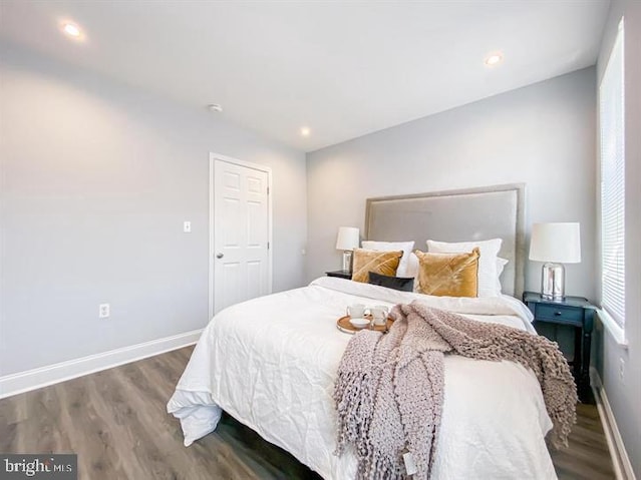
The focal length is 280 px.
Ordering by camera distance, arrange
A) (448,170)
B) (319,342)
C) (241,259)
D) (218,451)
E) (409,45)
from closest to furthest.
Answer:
(319,342), (218,451), (409,45), (448,170), (241,259)

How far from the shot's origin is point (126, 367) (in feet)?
8.18

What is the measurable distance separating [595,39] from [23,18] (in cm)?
388

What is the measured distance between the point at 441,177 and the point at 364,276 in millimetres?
1432

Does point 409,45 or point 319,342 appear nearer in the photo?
point 319,342

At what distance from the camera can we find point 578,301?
214cm

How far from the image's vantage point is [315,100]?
283 cm

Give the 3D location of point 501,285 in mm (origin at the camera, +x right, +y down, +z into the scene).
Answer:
(1625, 407, 2496)

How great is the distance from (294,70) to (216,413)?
2608mm

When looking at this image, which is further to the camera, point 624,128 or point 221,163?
point 221,163

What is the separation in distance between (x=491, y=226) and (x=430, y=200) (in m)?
0.65

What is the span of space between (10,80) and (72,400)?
7.82 ft

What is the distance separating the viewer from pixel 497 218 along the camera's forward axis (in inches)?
101

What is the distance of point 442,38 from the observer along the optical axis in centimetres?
195

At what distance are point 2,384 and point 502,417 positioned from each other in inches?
123

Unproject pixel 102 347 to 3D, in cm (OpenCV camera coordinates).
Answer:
(-195, 96, 248)

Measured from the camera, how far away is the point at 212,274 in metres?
3.25

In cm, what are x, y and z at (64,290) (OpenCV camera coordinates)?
(-212, 42, 228)

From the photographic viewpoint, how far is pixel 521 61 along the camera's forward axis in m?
2.20

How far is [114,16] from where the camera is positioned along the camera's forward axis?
1766mm

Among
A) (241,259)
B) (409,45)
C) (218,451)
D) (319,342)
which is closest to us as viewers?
(319,342)

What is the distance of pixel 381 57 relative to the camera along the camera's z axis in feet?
7.07

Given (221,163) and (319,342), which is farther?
(221,163)
